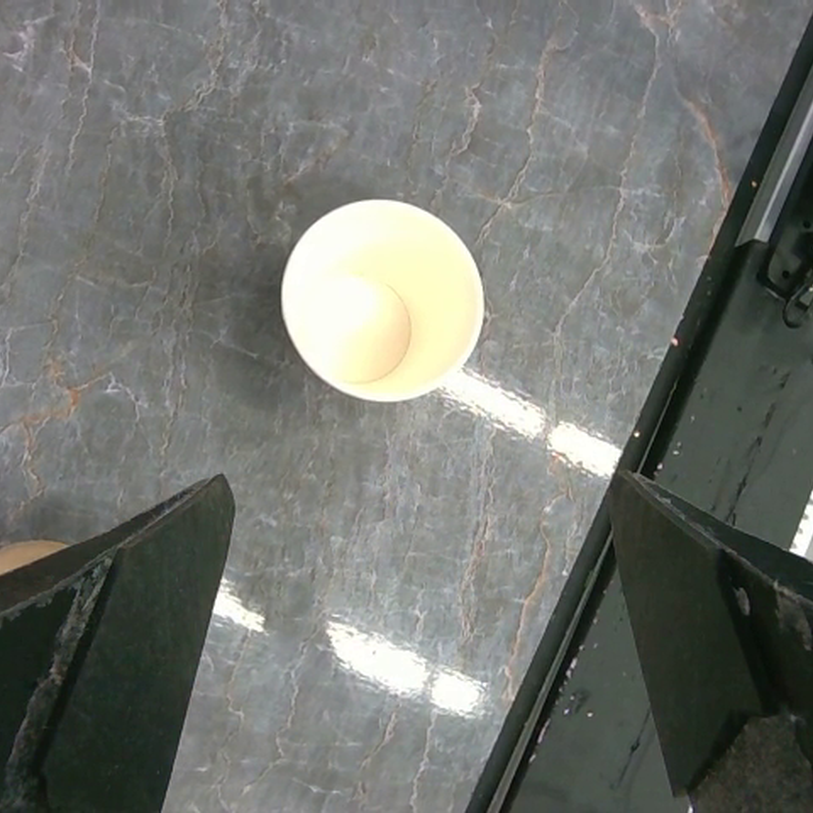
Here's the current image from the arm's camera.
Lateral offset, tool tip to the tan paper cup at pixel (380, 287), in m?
Maybe 0.024 m left.
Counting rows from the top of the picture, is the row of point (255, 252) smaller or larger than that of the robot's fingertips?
The row number is smaller for point (255, 252).
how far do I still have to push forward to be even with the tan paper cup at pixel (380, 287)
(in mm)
About 212 mm, forward only.
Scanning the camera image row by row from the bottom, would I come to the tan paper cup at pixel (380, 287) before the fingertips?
No.
